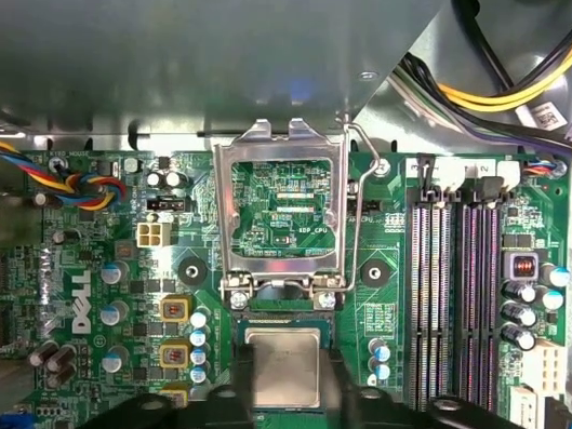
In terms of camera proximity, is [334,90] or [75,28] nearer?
[75,28]

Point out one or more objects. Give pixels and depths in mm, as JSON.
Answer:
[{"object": "cpu", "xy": [282, 357], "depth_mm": 169}]

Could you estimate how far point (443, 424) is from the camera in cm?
10.3

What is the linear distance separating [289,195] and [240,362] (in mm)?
69

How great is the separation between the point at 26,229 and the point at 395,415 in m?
0.150

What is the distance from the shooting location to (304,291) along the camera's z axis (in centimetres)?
17.4

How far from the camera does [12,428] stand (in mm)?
167

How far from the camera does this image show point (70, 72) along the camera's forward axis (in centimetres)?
10.7

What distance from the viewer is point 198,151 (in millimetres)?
176

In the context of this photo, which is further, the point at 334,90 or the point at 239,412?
the point at 334,90

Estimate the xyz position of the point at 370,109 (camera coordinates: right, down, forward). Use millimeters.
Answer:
(36, -45, 187)

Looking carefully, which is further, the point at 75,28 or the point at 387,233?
the point at 387,233

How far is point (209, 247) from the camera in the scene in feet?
0.580

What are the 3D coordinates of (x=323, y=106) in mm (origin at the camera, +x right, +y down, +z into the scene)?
(12, -35, 141)

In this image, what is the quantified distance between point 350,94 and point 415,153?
0.062 metres

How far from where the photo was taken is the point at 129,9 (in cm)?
7.5

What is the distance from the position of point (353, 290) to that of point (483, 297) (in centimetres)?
5.2

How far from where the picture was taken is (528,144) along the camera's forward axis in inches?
6.80
